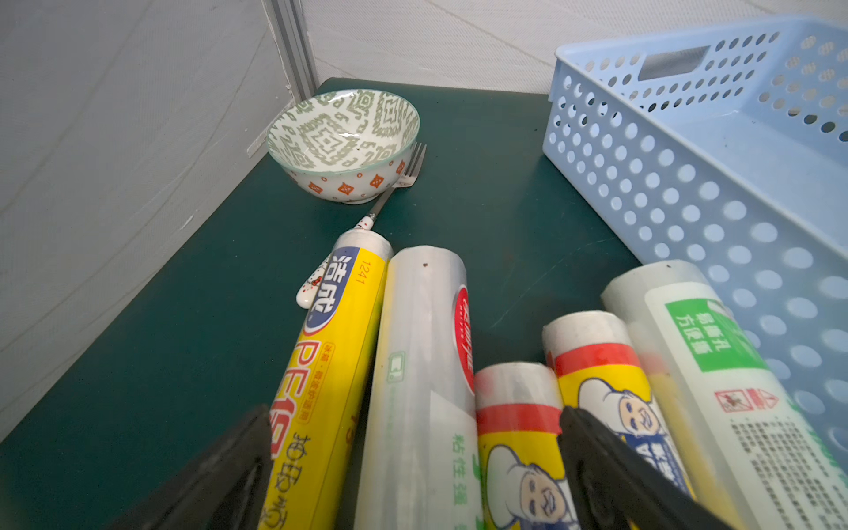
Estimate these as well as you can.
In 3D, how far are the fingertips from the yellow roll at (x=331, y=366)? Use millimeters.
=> 60 mm.
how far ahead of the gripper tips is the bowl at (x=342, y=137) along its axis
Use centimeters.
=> 25.3 cm.
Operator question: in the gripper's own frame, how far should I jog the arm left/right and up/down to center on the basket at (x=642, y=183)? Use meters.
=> Right: 0.146 m and up: 0.040 m.
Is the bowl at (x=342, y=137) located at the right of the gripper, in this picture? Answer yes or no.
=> No.
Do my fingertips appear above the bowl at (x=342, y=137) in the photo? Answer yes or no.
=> No.
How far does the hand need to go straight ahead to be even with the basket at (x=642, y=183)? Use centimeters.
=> 13.1 cm.
